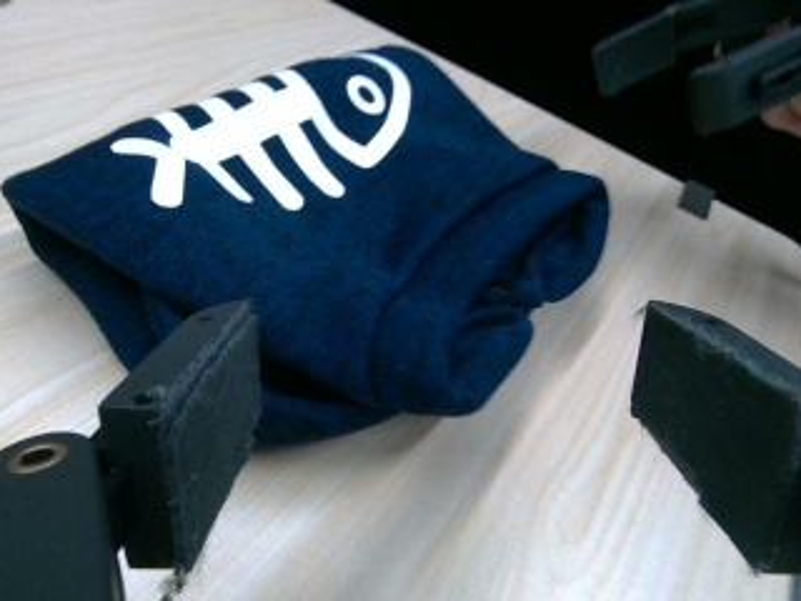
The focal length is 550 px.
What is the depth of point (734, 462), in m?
0.076
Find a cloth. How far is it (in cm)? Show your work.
Position in the image: (324, 194)
Opposite edges: (105, 337), (572, 171)
Size in the image = √((572 − 105)² + (337 − 171)²) = 496 px
Physical size ≈ 20.2 cm
Distance = focal length × physical size / size in the image = 550 × 20.2 / 496 = 22.4 cm
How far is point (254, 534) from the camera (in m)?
0.154
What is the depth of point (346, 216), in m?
0.218
